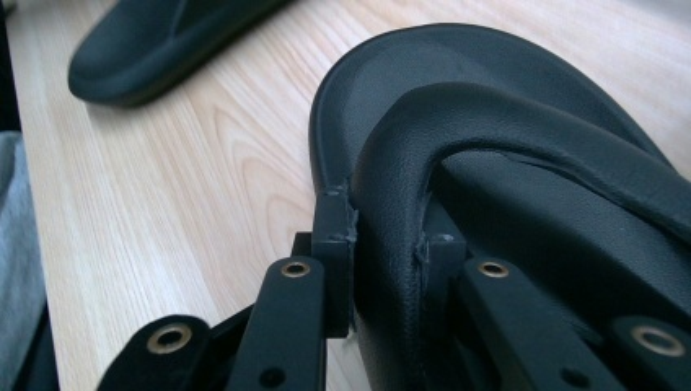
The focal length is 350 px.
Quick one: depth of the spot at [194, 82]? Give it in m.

0.229 m

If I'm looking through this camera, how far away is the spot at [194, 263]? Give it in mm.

171 mm

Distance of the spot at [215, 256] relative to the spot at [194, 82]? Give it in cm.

12.5 cm

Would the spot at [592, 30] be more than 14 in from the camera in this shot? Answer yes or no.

No

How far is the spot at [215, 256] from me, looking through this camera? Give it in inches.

6.7 in

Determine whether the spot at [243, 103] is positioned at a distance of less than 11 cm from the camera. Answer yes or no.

No

